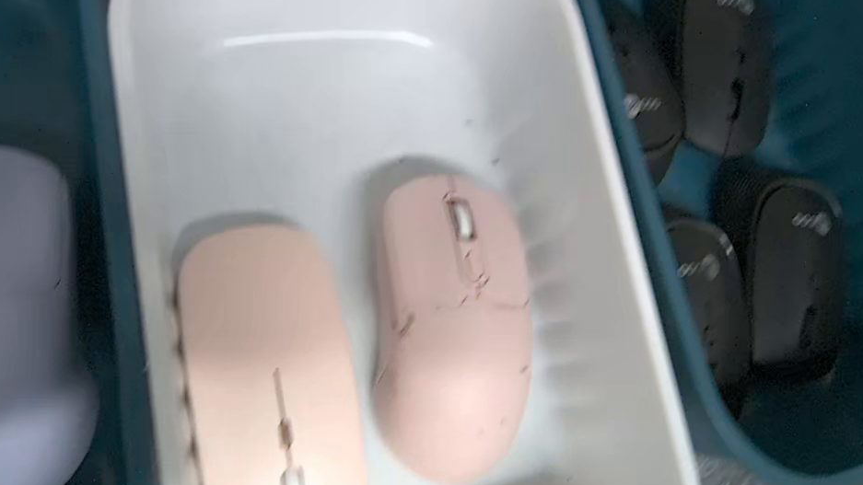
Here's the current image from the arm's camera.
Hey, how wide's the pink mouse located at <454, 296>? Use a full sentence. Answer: The pink mouse located at <454, 296> is roughly 6 centimetres across.
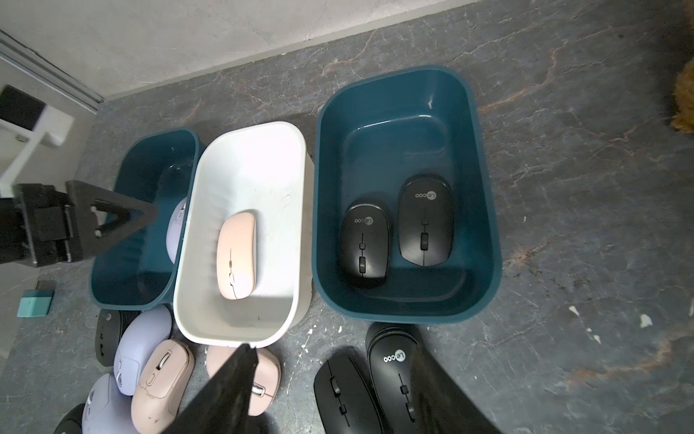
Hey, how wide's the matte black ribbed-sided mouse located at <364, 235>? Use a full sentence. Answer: The matte black ribbed-sided mouse located at <364, 235> is roughly 5 centimetres across.
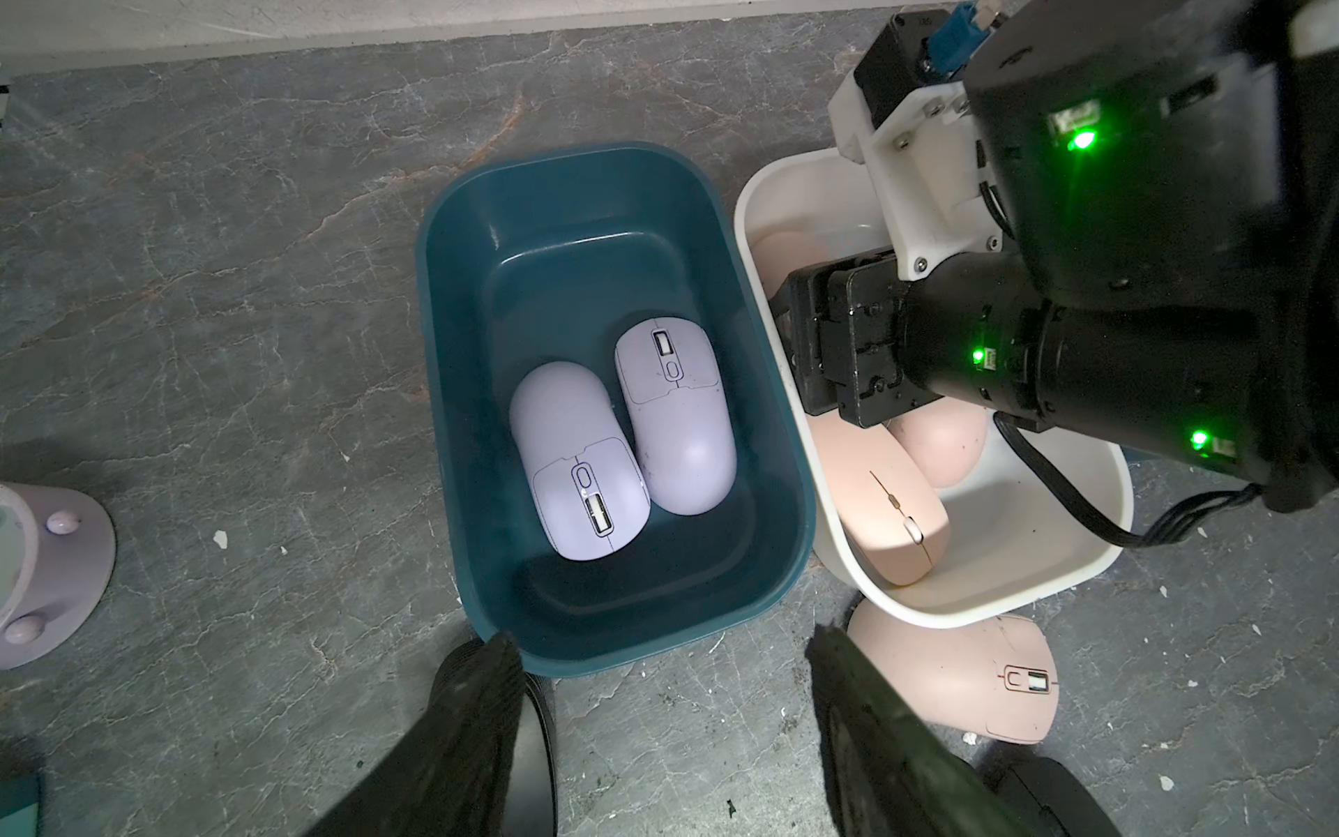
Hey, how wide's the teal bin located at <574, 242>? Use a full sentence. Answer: The teal bin located at <574, 242> is roughly 17 centimetres across.
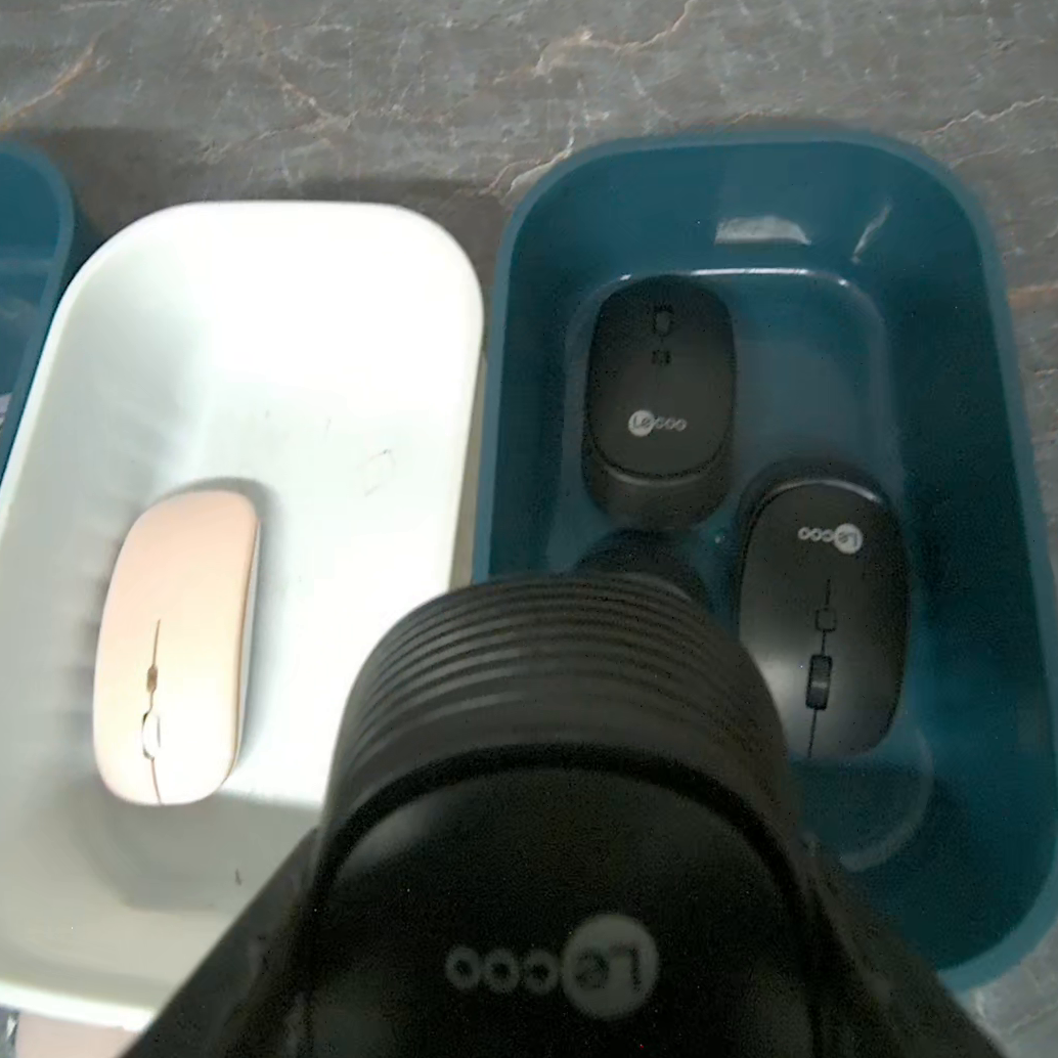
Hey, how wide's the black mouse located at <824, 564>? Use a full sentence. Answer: The black mouse located at <824, 564> is roughly 5 centimetres across.
